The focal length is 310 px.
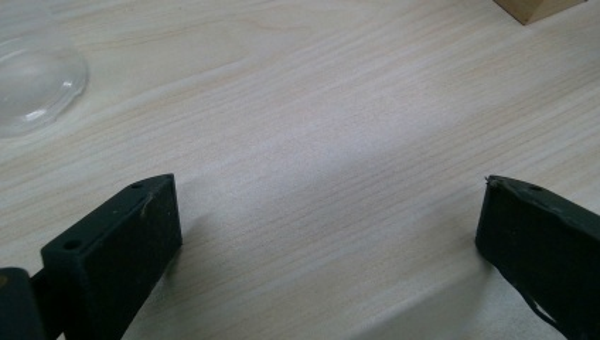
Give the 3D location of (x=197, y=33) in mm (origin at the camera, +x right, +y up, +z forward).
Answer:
(-47, 63, 140)

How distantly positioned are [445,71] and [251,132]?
84 millimetres

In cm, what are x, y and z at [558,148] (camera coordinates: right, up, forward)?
(9.4, 0.8, 11.1)

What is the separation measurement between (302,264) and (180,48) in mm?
107

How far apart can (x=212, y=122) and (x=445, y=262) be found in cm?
9.4

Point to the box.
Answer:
(534, 7)

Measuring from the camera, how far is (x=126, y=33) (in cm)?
14.1

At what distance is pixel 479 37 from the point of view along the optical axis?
13.5 centimetres

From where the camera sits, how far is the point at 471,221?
9.9cm

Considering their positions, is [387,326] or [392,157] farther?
[392,157]

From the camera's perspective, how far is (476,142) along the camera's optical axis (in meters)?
0.11

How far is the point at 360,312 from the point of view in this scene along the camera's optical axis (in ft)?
0.29

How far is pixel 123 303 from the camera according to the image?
6.3cm

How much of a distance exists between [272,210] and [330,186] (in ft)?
0.07

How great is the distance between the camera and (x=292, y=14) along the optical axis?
0.472ft

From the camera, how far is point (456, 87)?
0.12 m

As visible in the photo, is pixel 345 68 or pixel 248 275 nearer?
pixel 248 275

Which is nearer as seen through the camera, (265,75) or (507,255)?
(507,255)
